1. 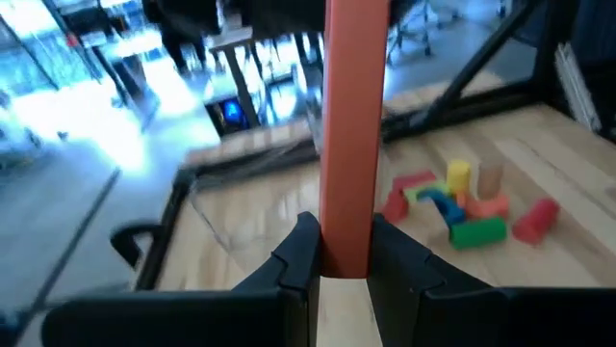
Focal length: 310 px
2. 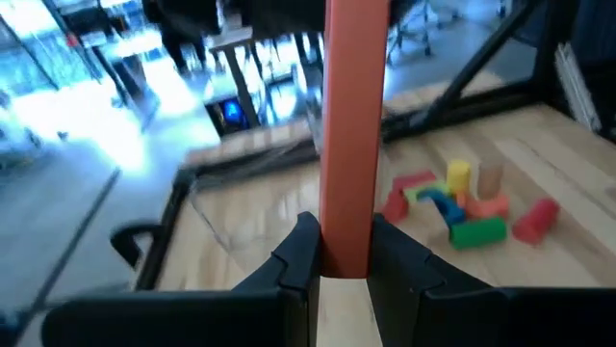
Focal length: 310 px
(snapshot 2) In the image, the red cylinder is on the right.
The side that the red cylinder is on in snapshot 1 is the right.
